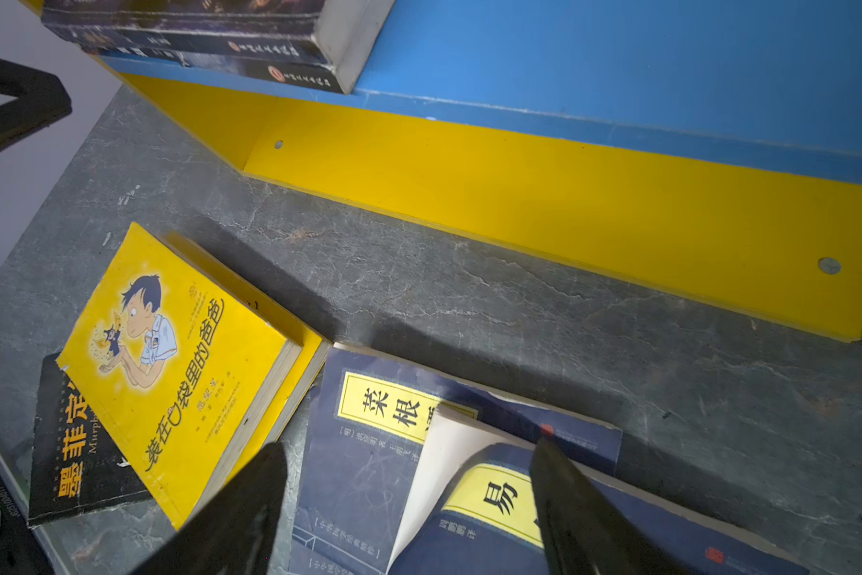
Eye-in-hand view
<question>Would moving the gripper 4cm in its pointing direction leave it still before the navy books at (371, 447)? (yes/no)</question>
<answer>yes</answer>
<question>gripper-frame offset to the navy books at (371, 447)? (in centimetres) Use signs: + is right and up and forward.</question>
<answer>[-2.2, -10.6, 8.4]</answer>
